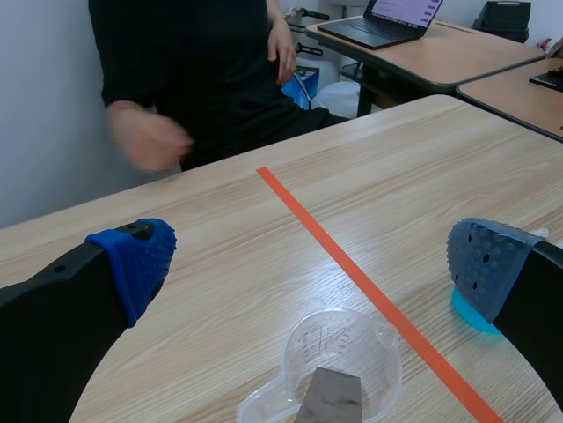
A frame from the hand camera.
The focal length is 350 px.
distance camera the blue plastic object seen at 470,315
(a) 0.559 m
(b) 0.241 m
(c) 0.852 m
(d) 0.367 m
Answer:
(d) 0.367 m
